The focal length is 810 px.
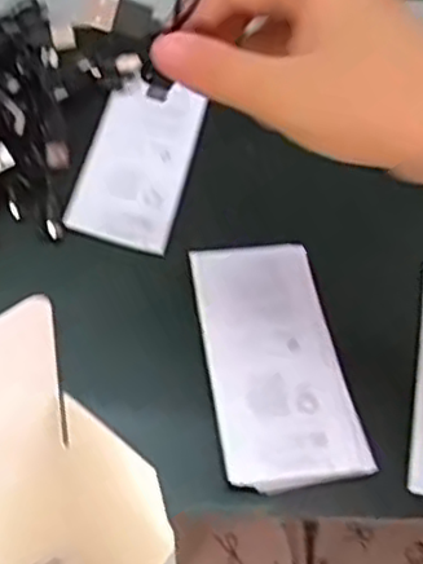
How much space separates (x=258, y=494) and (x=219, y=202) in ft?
0.520

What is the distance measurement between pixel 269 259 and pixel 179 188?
7.1cm

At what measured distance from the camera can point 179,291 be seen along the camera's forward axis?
16.70 inches

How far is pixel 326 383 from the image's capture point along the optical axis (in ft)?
1.314

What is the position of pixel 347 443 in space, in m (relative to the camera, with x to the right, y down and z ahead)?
(0.064, 0.076, 0.390)

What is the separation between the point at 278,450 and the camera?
0.381 meters

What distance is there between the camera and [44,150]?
17.48 inches

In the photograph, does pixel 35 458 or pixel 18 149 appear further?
pixel 18 149

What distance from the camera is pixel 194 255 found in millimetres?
419

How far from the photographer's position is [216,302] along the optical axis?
0.409 m

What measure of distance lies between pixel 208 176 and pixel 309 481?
0.585 feet

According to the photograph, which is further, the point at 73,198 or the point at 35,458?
the point at 73,198

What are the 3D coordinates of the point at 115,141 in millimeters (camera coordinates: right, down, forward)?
(-56, -82, 467)

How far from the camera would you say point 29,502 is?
0.905 ft

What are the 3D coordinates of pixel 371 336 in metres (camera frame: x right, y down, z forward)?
(0.082, 0.028, 0.423)

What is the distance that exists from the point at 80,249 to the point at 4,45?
13.3 centimetres

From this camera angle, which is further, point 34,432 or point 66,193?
point 66,193

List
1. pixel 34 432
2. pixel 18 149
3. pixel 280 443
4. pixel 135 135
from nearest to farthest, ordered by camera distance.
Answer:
pixel 34 432 < pixel 280 443 < pixel 18 149 < pixel 135 135

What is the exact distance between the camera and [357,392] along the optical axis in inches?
16.12

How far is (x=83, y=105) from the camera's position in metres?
0.466

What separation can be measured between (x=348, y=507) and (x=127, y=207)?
19.3 cm

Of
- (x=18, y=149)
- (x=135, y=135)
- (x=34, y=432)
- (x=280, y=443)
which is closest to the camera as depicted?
(x=34, y=432)

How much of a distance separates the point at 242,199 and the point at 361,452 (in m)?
0.149
